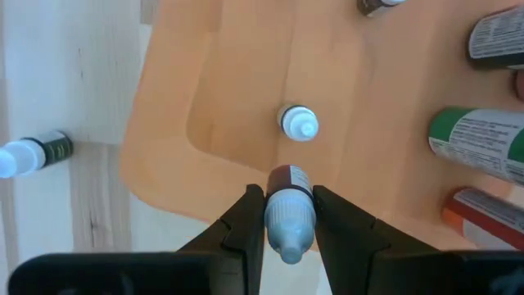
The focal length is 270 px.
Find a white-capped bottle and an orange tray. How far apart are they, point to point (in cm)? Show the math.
White-capped bottle: pixel (298, 124), depth: about 13.0 cm
Orange tray: pixel (237, 97), depth: about 16.4 cm
Difference across the image: about 3.8 cm
Depth difference = 16.4 - 13.0 = 3.4 cm
Distance = sqrt(difference across the image^2 + depth difference^2) = sqrt(3.8^2 + 3.4^2) = 5.1 cm
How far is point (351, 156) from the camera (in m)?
0.174
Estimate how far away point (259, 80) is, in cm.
16.2
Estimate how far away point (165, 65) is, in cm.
15.7
